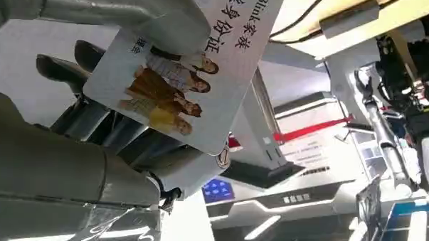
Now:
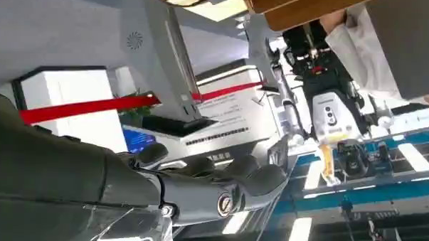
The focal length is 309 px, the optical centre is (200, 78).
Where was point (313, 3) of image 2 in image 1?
out of view
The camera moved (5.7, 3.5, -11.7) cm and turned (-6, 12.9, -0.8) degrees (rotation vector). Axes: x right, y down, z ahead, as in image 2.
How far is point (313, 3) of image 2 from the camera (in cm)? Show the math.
Match in image 1: out of view, so can't triangulate
Estimated depth ~ 29.4 cm
